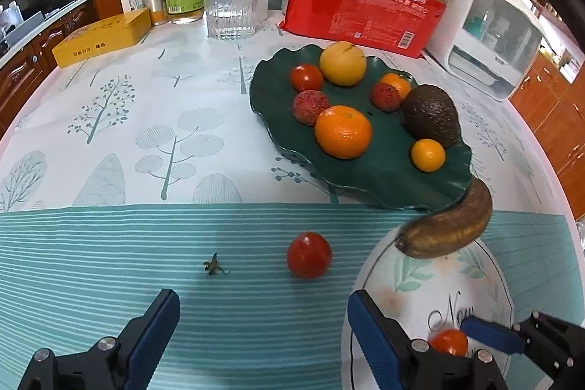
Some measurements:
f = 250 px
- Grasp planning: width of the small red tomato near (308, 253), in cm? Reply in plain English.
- Maybe 2.7 cm.
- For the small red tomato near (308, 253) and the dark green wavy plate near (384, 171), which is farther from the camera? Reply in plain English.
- Looks like the dark green wavy plate.
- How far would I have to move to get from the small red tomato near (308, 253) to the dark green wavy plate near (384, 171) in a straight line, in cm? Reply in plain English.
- Roughly 11.2 cm in a straight line.
